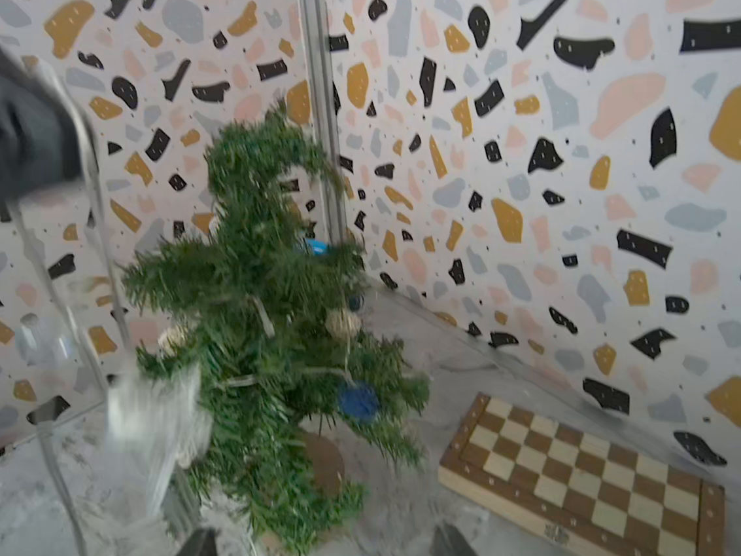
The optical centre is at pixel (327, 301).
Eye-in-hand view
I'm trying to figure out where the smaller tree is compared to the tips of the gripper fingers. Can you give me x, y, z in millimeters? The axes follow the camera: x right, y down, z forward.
(-46, -52, 186)

